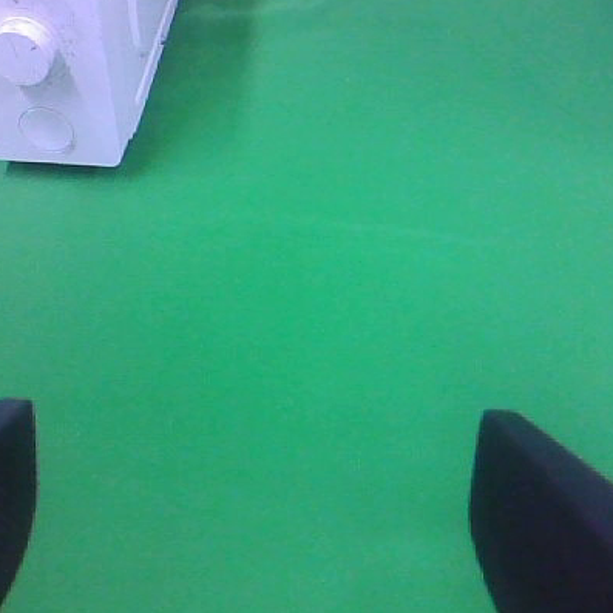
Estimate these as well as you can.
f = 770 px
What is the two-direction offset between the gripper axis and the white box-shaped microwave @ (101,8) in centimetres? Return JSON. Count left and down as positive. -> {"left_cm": 9, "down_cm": -5}
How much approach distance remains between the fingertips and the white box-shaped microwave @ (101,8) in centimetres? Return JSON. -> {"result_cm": 38}
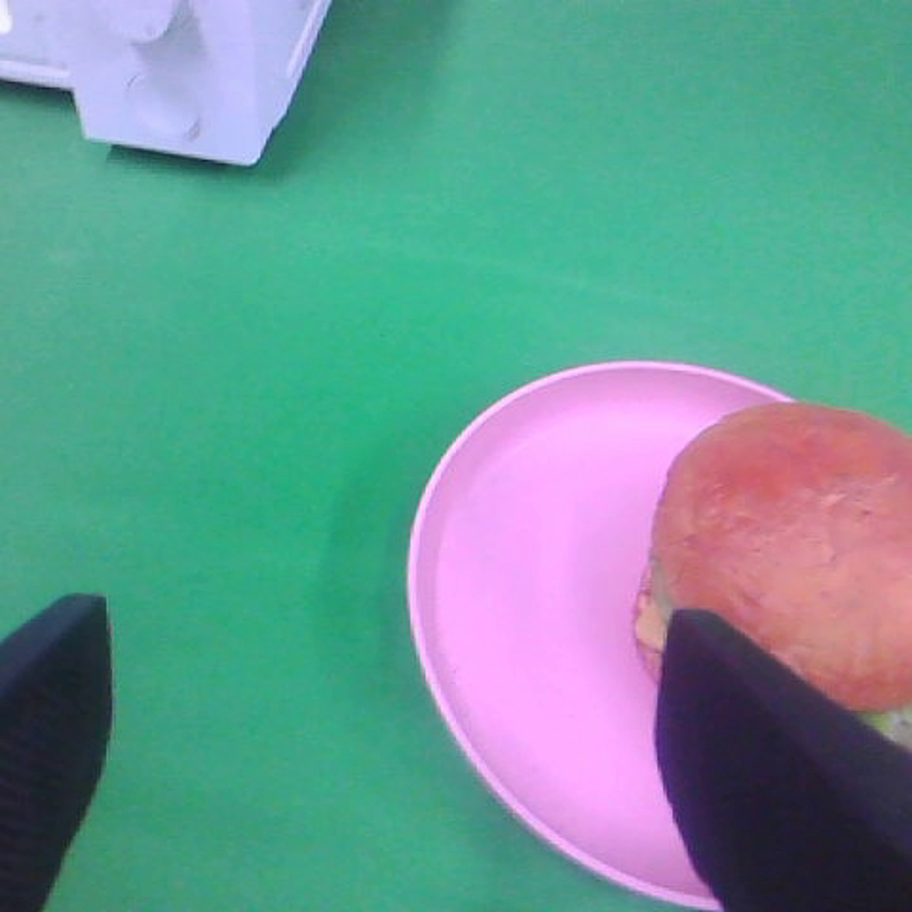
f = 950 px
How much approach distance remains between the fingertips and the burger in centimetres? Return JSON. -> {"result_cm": 15}
